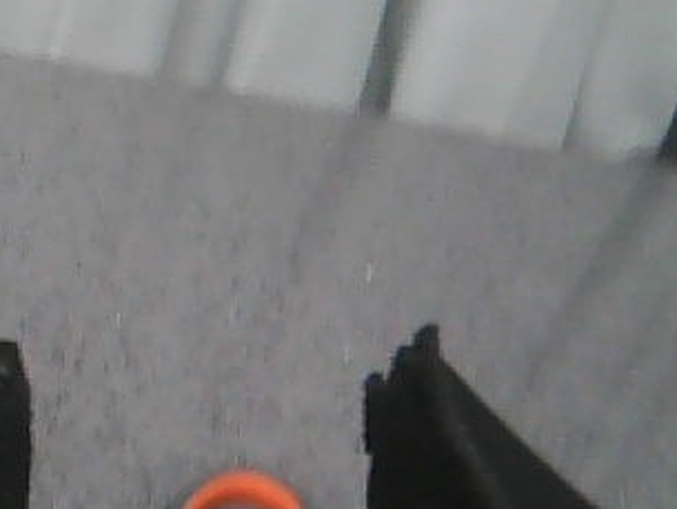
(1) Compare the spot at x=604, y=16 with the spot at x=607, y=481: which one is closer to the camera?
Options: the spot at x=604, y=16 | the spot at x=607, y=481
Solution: the spot at x=607, y=481
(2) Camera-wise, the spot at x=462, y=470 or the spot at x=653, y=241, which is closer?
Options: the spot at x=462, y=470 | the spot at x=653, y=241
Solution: the spot at x=462, y=470
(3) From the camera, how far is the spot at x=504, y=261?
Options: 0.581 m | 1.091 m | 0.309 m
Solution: 0.581 m
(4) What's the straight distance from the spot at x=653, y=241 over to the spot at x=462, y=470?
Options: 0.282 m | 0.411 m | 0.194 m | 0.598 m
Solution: 0.598 m
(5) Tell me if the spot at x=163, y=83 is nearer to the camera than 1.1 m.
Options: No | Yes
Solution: Yes
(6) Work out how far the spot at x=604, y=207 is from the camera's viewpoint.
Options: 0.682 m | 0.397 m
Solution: 0.682 m
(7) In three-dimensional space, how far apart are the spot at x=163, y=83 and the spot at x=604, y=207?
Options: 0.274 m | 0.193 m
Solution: 0.274 m
